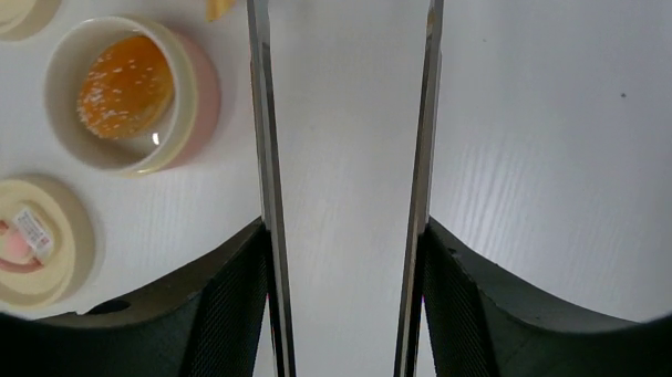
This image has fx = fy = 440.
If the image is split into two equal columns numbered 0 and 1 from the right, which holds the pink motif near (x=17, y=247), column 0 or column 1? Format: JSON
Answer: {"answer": "column 1"}
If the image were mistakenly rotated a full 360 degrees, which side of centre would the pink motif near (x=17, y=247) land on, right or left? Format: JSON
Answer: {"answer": "left"}
